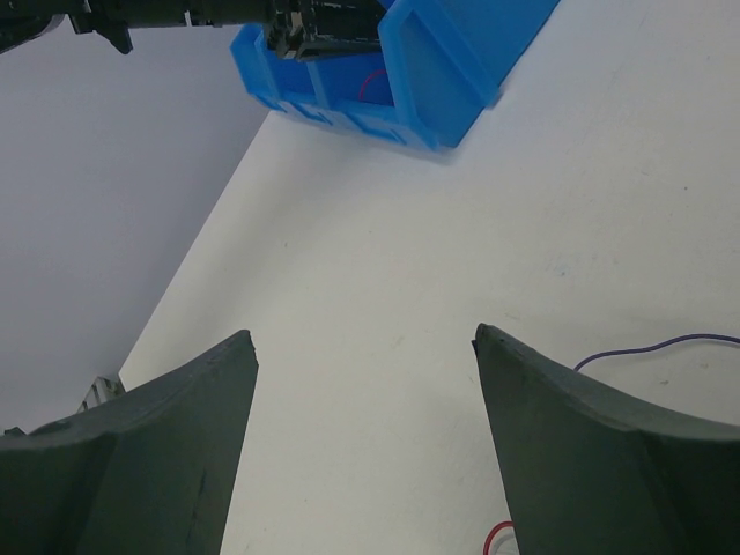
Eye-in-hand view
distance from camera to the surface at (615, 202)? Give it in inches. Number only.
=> 9.8
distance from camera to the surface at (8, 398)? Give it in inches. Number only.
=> 26.7
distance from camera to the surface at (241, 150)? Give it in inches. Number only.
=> 31.8
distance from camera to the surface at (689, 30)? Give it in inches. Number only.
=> 10.5
